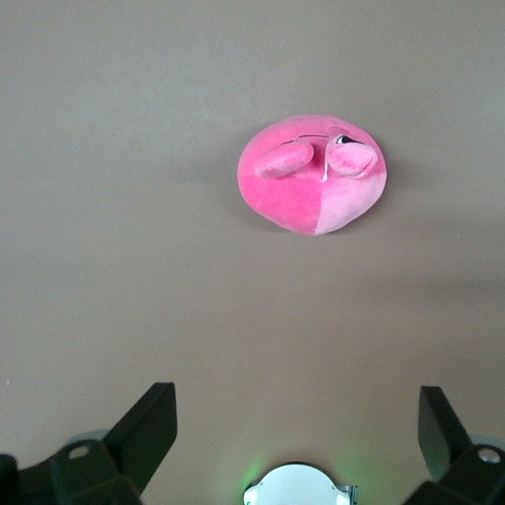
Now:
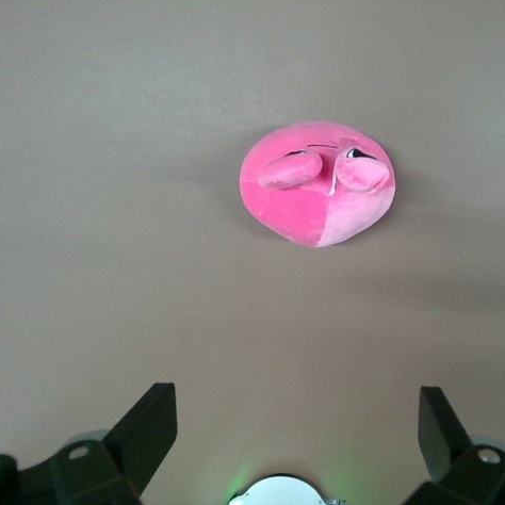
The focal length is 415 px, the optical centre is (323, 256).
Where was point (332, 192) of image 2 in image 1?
[325, 178]
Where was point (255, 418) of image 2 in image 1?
[264, 408]
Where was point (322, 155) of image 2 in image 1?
[313, 143]
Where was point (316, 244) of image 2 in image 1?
[314, 231]
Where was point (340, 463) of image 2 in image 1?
[350, 449]
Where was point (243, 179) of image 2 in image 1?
[240, 173]
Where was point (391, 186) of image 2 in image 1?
[382, 173]
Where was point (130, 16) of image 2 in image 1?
[126, 27]
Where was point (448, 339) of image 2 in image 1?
[447, 320]
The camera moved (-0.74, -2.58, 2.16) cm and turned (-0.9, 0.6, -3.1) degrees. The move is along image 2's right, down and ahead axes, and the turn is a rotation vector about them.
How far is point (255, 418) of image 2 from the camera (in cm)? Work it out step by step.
In image 1: (264, 408)
Lens distortion: small
With the camera's turn undone = (264, 408) rotated by (0.9, -0.6, 3.1) degrees = (252, 397)
Shift in y = 397 − 418 = -21 px
Pixels from centre = 397 − 256 = 141 px
Depth = (focal length × move down − pixels from centre × move ahead) ÷ shift = (415 × (-2.58) − 141 × 2.16) ÷ (-21) = (-1070.7 − 304.56) ÷ (-21) = -1375.26 ÷ (-21) = 65.5 cm
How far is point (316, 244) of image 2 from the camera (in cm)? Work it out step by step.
In image 1: (314, 231)
Lens distortion: small
With the camera's turn undone = (314, 231) rotated by (0.9, -0.6, 3.1) degrees = (311, 224)
Shift in y = 224 − 244 = -20 px
Pixels from centre = 224 − 256 = -32 px
Depth = (focal length × move down − pixels from centre × move ahead) ÷ shift = (415 × (-2.58) − (-32) × 2.16) ÷ (-20) = (-1070.7 − (-69.12)) ÷ (-20) = -1001.58 ÷ (-20) = 50.1 cm
